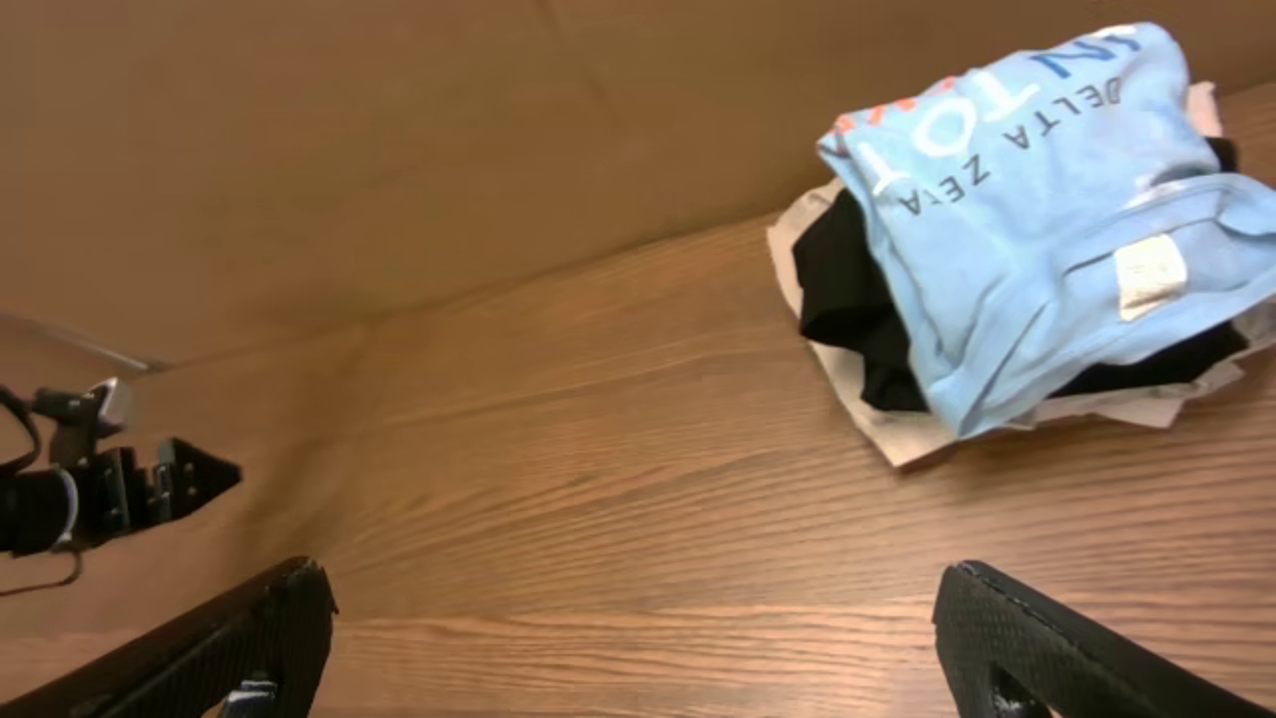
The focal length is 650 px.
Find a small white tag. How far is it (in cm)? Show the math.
Location: (1149, 260)
Endpoints: (1130, 245), (1161, 306)
Size in the image = sqrt((1161 - 1130)^2 + (306 - 245)^2) = 68 px
Real size ≈ 3.4 cm
Depth = focal length * real size / size in the image = 650 * 3.4 / 68 = 32.5 cm
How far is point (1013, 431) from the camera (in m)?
0.47
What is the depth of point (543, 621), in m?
0.54
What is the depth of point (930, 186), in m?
0.38
